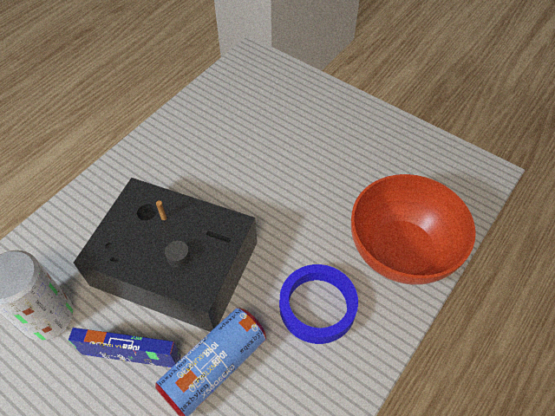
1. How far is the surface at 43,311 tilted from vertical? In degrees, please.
0
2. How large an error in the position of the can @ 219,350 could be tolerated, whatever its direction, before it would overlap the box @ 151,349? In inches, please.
0.2
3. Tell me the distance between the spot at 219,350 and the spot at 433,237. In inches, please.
13.2
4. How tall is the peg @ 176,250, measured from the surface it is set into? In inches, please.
0.7
